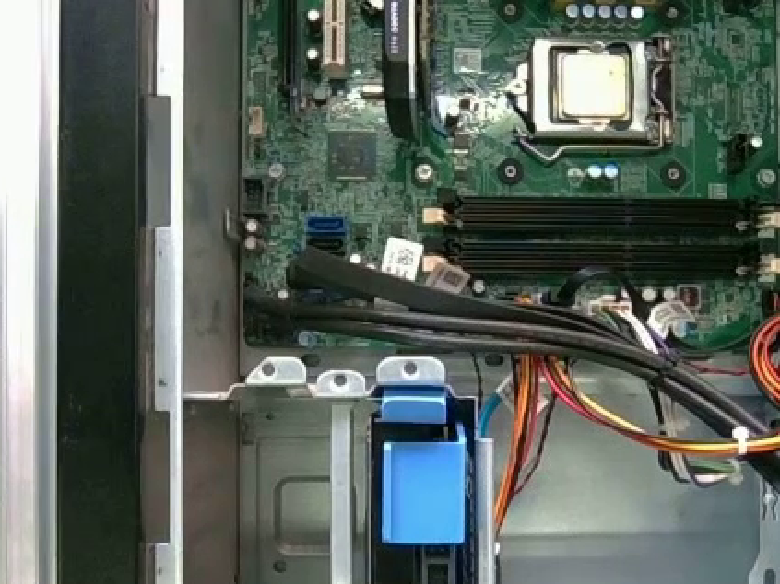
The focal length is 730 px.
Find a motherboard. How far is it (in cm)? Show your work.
Location: (495, 116)
Edge pixels: (244, 140), (779, 140)
Span in pixels = 779 − 244 = 535 px
True span ≈ 24.4 cm
Depth = focal length × true span / span in pixels = 730 × 24.4 / 535 = 33.3 cm
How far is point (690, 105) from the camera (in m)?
0.333
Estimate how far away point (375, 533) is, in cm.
18.7
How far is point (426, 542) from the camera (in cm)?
18.5
